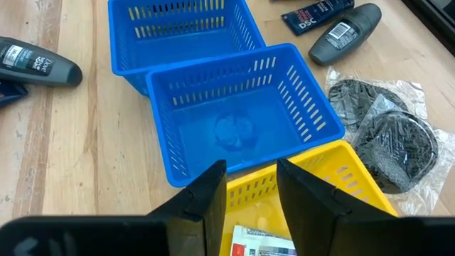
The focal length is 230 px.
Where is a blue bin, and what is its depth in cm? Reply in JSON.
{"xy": [244, 112], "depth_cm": 26.2}
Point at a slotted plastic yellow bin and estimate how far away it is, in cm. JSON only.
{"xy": [330, 161], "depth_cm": 20.3}
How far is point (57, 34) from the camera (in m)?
0.30
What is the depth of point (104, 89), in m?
0.27
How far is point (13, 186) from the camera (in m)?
0.21
